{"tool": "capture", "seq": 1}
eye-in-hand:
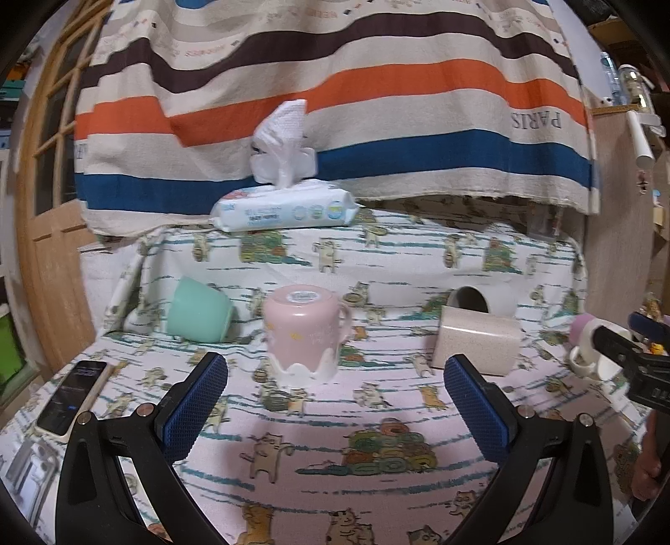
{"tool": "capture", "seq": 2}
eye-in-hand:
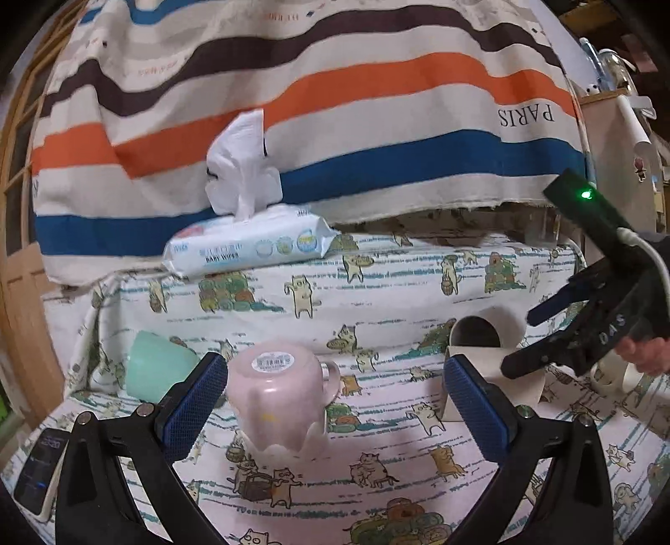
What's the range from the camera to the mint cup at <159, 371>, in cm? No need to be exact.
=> 24 cm
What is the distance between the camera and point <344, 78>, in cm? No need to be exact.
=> 29 cm
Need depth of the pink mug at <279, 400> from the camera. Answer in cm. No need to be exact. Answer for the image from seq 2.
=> 16 cm
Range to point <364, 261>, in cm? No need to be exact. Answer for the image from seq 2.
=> 32 cm
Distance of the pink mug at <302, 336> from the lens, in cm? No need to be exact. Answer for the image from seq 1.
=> 24 cm
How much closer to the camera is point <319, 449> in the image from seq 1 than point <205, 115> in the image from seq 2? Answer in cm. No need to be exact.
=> 10 cm
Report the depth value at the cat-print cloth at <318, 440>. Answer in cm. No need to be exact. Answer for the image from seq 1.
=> 19 cm
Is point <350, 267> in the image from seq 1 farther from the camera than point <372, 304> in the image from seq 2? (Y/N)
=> Y
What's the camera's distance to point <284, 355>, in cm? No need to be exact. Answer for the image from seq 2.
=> 21 cm
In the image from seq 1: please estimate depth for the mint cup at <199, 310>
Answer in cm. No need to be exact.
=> 32 cm
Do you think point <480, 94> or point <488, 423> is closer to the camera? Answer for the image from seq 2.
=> Point <488, 423>
